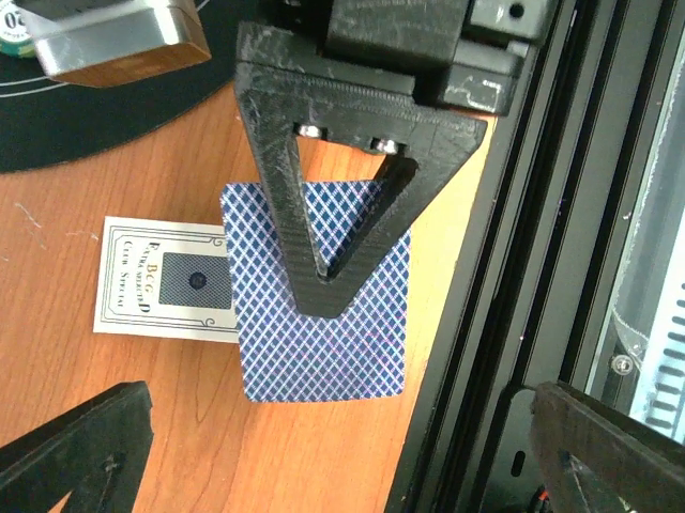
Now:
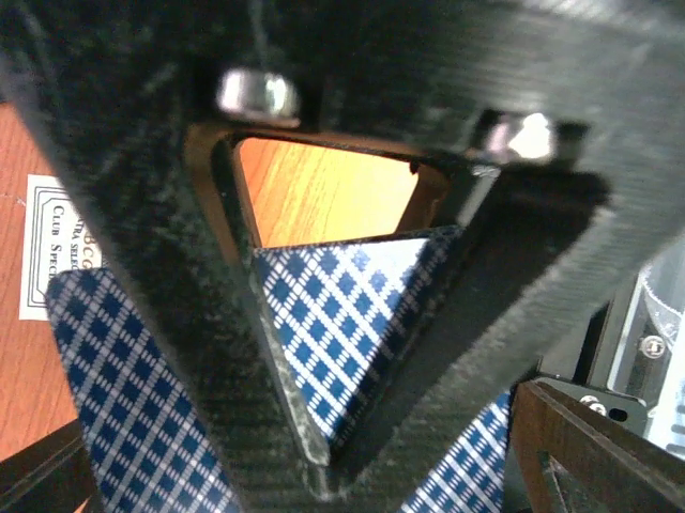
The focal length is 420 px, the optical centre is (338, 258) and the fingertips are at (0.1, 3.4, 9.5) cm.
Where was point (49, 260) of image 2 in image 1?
[119, 285]
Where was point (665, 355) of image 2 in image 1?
[633, 372]
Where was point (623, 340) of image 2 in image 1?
[596, 359]
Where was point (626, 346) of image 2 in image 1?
[599, 364]
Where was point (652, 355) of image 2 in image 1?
[621, 372]
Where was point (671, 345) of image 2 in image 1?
[638, 364]
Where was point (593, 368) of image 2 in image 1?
[571, 382]
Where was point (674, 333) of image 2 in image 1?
[641, 353]
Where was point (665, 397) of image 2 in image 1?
[635, 408]
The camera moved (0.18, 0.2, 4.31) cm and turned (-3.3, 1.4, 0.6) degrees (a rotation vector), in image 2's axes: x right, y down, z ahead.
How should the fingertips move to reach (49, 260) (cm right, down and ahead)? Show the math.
Match in image 1: (119, 285)
Lens distortion: small
Corrected for the turn = (119, 285) rotated by (3.3, -1.4, -0.6) degrees = (106, 263)
Shift in x = 106 - 49 = 57 px
Pixels from centre = 106 - 338 = -232 px
Depth = (focal length * move right - pixels from centre * move ahead) / shift = (420 * 0.18 - (-232) * 4.31) / 57 = (75.6 - (-999.92)) / 57 = 1075.52 / 57 = 18.9 cm
Right of the camera ≈ -13.2 cm
Down from the camera ≈ 0.1 cm
Offset = (right, down, depth) - fingertips = (-13.2, 0.1, 18.9) - (0.1, 3.4, 9.5) = (-13.3, -3.3, 9.4) cm
Between the fingers? no
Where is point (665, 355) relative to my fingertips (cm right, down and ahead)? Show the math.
Match in image 1: (633, 372)
Lens distortion: small
Corrected for the turn = (633, 372) rotated by (3.3, -1.4, -0.6) degrees = (615, 342)
Shift in x = 615 - 665 = -50 px
Pixels from centre = 615 - 338 = 277 px
Depth = (focal length * move right - pixels from centre * move ahead) / shift = (420 * 0.18 - 277 * 4.31) / (-50) = (75.6 - 1193.87) / (-50) = -1118.27 / (-50) = 22.4 cm
Right of the camera ≈ 17.7 cm
Down from the camera ≈ 5.2 cm
Offset = (right, down, depth) - fingertips = (17.7, 5.2, 22.4) - (0.1, 3.4, 9.5) = (17.6, 1.8, 12.9) cm
Between the fingers? no
